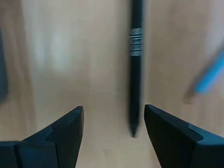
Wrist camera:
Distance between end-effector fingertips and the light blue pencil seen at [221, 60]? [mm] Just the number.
92
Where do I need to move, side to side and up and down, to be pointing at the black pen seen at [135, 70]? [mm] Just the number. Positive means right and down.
17, -28
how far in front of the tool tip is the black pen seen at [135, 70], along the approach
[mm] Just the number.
13
